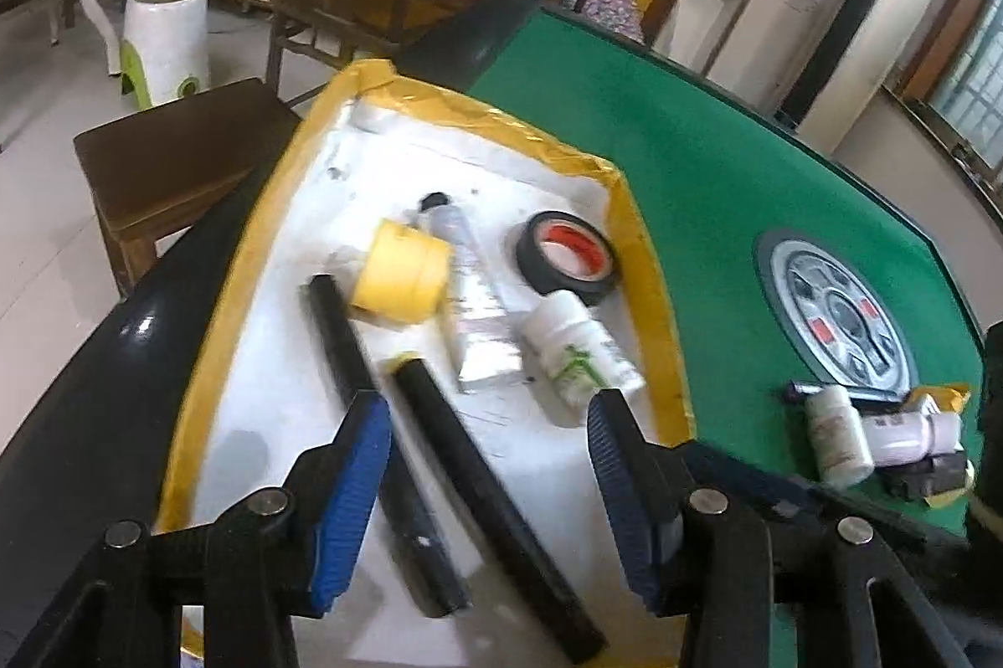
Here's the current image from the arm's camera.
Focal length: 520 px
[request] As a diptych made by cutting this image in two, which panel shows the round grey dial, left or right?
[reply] Right
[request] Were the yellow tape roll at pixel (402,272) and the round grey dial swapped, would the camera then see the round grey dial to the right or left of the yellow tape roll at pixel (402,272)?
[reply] Left
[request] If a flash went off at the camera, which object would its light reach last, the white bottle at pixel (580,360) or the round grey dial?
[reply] The round grey dial
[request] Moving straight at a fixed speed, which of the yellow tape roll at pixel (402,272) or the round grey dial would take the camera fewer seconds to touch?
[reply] The yellow tape roll
